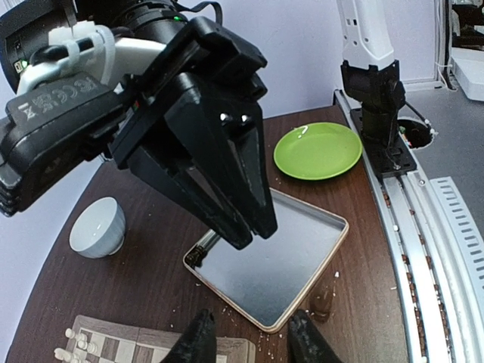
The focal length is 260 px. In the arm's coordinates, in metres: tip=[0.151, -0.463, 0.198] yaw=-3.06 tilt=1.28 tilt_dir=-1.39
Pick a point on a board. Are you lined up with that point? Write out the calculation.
Board: pixel (119, 343)
Where the gripper would land if it went straight down: below the image
Error right in the image ≈ -0.228 m
Error up in the image ≈ 0.024 m
Image right, in the arm's axes = (cos(yaw), sin(yaw)) = (cos(-3.06), sin(-3.06)) = (-0.997, -0.082)
Image up, in the arm's axes = (-sin(yaw), cos(yaw)) = (0.082, -0.997)
Move = error right * image right + error up * image up = -0.228 * (-0.997, -0.082) + 0.024 * (0.082, -0.997) = (0.229, -0.005) m
Target = tip + move = (0.151, -0.463) + (0.229, -0.005) = (0.380, -0.468) m
Distance to move = sqrt(0.229^2 + (-0.005)^2) = 0.229 m
Lined up (within 0.02 m)? 0.229 >= 0.02, so no
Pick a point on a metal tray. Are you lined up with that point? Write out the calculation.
Metal tray: pixel (265, 280)
Where the gripper would land if it went straight down: below the image
Error right in the image ≈ -0.041 m
Error up in the image ≈ 0.113 m
Image right, in the arm's axes = (cos(yaw), sin(yaw)) = (cos(-3.06), sin(-3.06)) = (-0.997, -0.082)
Image up, in the arm's axes = (-sin(yaw), cos(yaw)) = (0.082, -0.997)
Move = error right * image right + error up * image up = -0.041 * (-0.997, -0.082) + 0.113 * (0.082, -0.997) = (0.050, -0.109) m
Target = tip + move = (0.151, -0.463) + (0.050, -0.109) = (0.201, -0.572) m
Distance to move = sqrt(0.050^2 + (-0.109)^2) = 0.120 m
Lined up (within 0.02 m)? 0.120 >= 0.02, so no
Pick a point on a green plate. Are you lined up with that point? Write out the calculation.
Green plate: pixel (321, 150)
Where the gripper would land if it went straight down: below the image
Error right in the image ≈ 0.073 m
Error up in the image ≈ 0.325 m
Image right, in the arm's axes = (cos(yaw), sin(yaw)) = (cos(-3.06), sin(-3.06)) = (-0.997, -0.082)
Image up, in the arm's axes = (-sin(yaw), cos(yaw)) = (0.082, -0.997)
Move = error right * image right + error up * image up = 0.073 * (-0.997, -0.082) + 0.325 * (0.082, -0.997) = (-0.046, -0.330) m
Target = tip + move = (0.151, -0.463) + (-0.046, -0.330) = (0.105, -0.793) m
Distance to move = sqrt((-0.046)^2 + (-0.330)^2) = 0.333 m
Lined up (within 0.02 m)? 0.333 >= 0.02, so no
